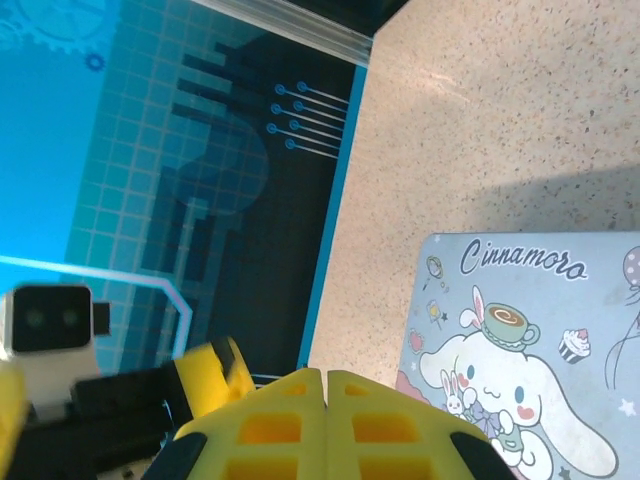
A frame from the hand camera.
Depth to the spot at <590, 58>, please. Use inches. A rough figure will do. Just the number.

11

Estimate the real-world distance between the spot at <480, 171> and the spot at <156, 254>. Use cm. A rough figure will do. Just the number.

52

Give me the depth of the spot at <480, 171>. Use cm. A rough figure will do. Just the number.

36

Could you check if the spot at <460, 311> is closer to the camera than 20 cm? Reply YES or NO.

NO

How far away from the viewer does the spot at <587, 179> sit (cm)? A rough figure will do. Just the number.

26

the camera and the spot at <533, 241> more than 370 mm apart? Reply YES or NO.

NO

